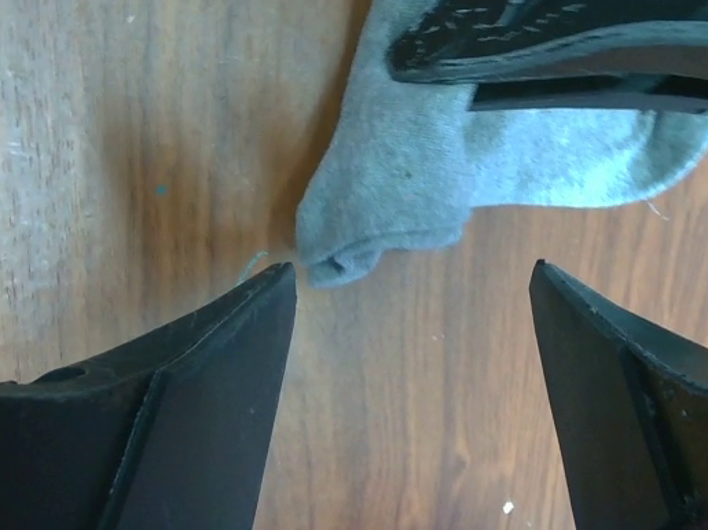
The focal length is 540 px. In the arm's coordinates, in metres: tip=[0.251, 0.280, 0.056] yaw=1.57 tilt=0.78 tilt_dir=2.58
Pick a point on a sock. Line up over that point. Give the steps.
Sock: at (433, 175)
Spot straight below the gripper: (354, 235)
Offset right in the image ≈ 0.006 m
Offset up in the image ≈ 0.027 m
Image right, in the arm's axes = (cos(yaw), sin(yaw)) = (cos(1.57), sin(1.57)) = (0.001, 1.000)
Image up, in the arm's axes = (-sin(yaw), cos(yaw)) = (-1.000, 0.001)
Move = offset right × image right + offset up × image up = 0.006 × (0.001, 1.000) + 0.027 × (-1.000, 0.001) = (-0.027, 0.006) m
Goal = tip + move = (0.251, 0.280) + (-0.027, 0.006) = (0.224, 0.286) m
Length of the move = √((-0.027)² + 0.006²) = 0.028 m
Lined up to begin with (within 0.02 m)? 0.028 ≥ 0.02, so no
